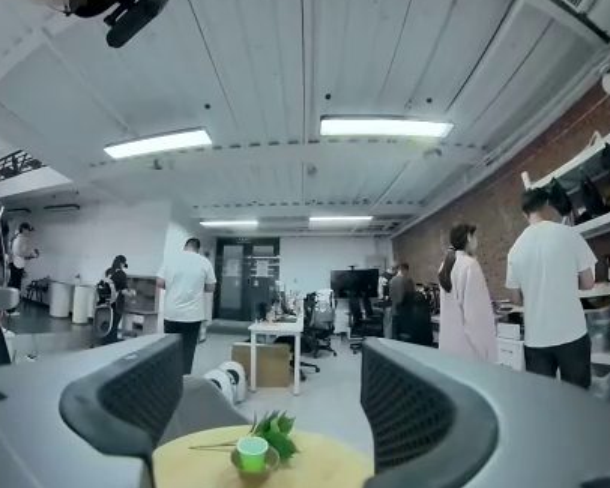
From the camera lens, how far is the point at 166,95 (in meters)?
1.631

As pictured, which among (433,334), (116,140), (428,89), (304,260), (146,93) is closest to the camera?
(146,93)

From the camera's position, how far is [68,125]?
1579mm

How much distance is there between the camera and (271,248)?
5667mm

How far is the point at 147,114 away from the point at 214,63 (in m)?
1.031

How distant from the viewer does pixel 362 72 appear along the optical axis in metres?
1.628

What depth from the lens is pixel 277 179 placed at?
11.578 feet

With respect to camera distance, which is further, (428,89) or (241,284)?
(241,284)

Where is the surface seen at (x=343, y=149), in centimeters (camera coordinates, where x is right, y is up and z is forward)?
(48.3, 113.1, 260.2)

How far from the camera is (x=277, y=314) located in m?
3.417

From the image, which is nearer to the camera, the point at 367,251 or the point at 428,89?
the point at 428,89

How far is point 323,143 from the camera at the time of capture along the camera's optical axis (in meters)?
2.597

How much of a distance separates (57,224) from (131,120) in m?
4.150

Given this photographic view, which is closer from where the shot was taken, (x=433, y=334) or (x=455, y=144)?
(x=455, y=144)

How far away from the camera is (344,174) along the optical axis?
11.322 feet

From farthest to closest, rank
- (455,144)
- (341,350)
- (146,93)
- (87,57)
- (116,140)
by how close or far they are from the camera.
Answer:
(341,350) → (455,144) → (116,140) → (146,93) → (87,57)

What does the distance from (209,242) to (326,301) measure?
3.314 m

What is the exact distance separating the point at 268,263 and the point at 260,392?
3.530m

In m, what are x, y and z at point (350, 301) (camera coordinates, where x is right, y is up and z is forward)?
(0.956, -1.180, 4.669)

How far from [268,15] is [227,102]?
37.53 inches

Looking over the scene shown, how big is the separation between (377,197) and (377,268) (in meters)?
2.024

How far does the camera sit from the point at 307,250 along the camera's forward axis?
18.720ft

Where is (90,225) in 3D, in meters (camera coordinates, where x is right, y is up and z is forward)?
(-4.446, 0.306, 3.471)
